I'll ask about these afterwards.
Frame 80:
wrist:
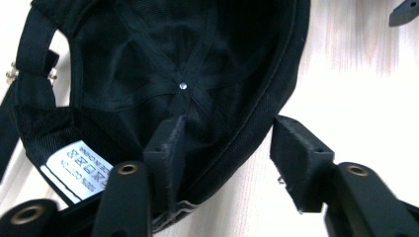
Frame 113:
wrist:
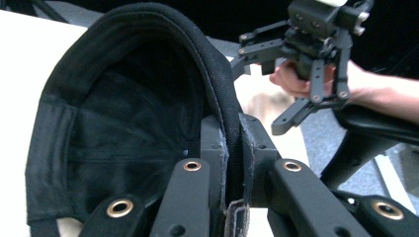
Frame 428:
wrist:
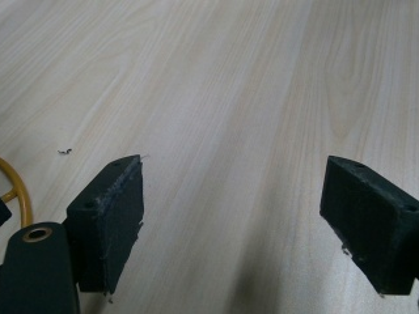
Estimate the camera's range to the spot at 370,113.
0.18 m

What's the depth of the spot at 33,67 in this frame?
0.22 m

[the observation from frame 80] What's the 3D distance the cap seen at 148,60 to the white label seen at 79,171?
0.12 m

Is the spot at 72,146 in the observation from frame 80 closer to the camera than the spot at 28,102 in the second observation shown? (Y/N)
Y

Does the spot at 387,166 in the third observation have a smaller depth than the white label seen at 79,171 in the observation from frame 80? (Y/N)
N

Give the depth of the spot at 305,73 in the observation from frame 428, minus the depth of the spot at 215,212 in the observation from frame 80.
0.04 m

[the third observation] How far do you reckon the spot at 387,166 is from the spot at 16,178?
0.21 m

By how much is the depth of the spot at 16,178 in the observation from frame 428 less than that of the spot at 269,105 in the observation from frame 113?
0.17 m

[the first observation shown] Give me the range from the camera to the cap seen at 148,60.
0.19 m

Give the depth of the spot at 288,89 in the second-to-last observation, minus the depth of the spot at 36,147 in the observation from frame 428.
0.09 m

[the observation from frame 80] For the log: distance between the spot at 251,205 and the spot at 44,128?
0.14 m

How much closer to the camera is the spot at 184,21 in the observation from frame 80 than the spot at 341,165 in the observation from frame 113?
0.27 m

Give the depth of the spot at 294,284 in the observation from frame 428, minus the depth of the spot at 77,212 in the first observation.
0.06 m

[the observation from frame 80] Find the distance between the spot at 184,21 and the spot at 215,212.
0.17 m

